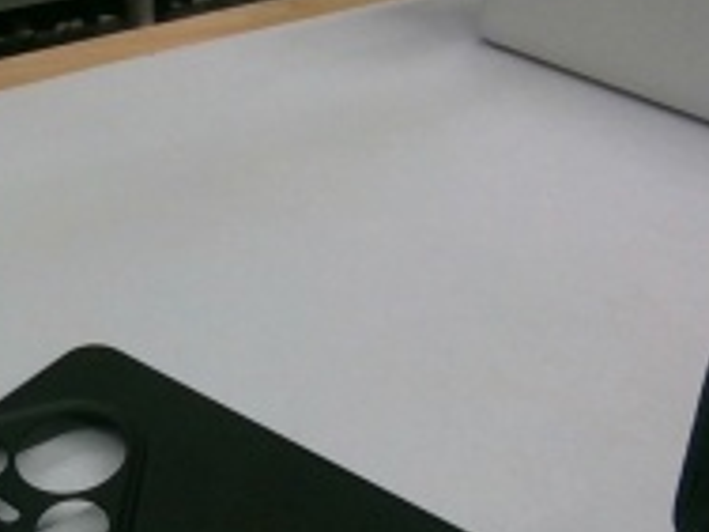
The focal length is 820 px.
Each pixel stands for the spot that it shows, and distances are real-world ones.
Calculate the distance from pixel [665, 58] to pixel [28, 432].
36.2 centimetres
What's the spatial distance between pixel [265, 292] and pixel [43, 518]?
12.2 centimetres
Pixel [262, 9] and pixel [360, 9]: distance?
8.1 centimetres
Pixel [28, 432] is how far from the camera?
20.6 centimetres
